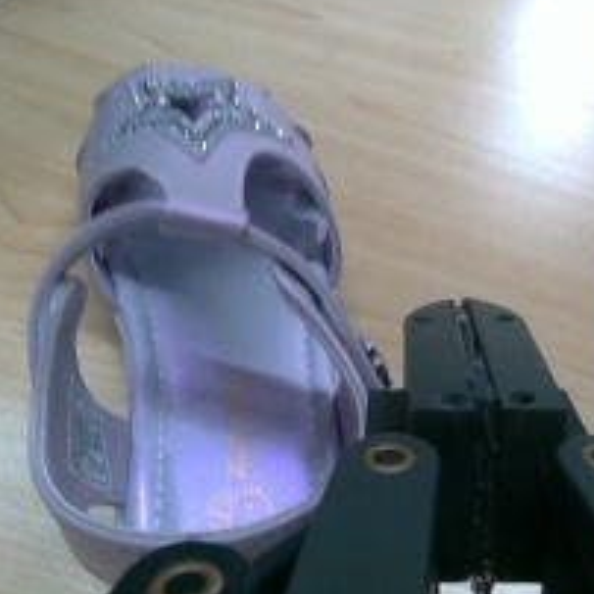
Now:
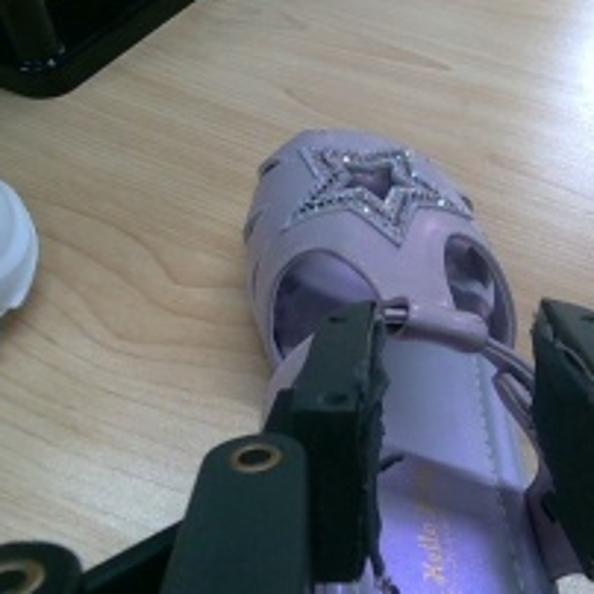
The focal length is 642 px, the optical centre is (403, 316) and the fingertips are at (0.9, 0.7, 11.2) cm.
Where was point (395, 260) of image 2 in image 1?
[194, 174]
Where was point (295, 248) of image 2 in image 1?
[105, 168]
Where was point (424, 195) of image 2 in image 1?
[241, 120]
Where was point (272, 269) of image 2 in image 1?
[87, 191]
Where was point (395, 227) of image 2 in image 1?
[201, 146]
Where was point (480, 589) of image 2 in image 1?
[281, 482]
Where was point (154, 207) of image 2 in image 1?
[3, 152]
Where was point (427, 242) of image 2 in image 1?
[231, 159]
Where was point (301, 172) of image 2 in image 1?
[124, 101]
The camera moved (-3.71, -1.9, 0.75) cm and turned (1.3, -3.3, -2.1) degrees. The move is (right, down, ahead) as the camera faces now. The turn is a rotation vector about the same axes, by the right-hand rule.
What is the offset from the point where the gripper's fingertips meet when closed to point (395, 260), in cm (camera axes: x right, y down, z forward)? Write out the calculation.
Match in image 1: (194, 174)
Lens distortion: small
Corrected for the turn = (194, 174) rotated by (-1.3, 3.3, 2.1) degrees = (240, 185)
Parallax in x = 240 - 395 = -155 px
Pixels from centre = 240 - 403 = -163 px
Depth = (focal length * move right - pixels from centre * move ahead) / parallax = (642 * (-3.71) - (-163) * 0.75) / (-155) = (-2381.82 - (-122.25)) / (-155) = -2259.57 / (-155) = 14.6 cm
Right of the camera = (x - centre x) * depth / focal length = (395 - 403) * 14.6 / 642 = -0.2 cm
Down from the camera = (y - centre y) * depth / focal length = (260 - 316) * 14.6 / 642 = -1.3 cm
From the fingertips = (right, down, depth) - fingertips = (-0.2, -1.3, 14.6) - (0.9, 0.7, 11.2) = (-1.1, -2.0, 3.4) cm
Would closing now pinch that exact spot? no
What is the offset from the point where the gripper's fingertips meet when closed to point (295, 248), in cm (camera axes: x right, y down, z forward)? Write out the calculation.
Match in image 1: (105, 168)
Lens distortion: small
Corrected for the turn = (105, 168) rotated by (-1.3, 3.3, 2.1) degrees = (155, 177)
Parallax in x = 155 - 295 = -140 px
Pixels from centre = 155 - 403 = -248 px
Depth = (focal length * move right - pixels from centre * move ahead) / parallax = (642 * (-3.71) - (-248) * 0.75) / (-140) = (-2381.82 - (-186)) / (-140) = -2195.82 / (-140) = 15.7 cm
Right of the camera = (x - centre x) * depth / focal length = (295 - 403) * 15.7 / 642 = -2.6 cm
Down from the camera = (y - centre y) * depth / focal length = (248 - 316) * 15.7 / 642 = -1.7 cm
From the fingertips = (right, down, depth) - fingertips = (-2.6, -1.7, 15.7) - (0.9, 0.7, 11.2) = (-3.5, -2.4, 4.5) cm
Would closing now pinch that exact spot? no
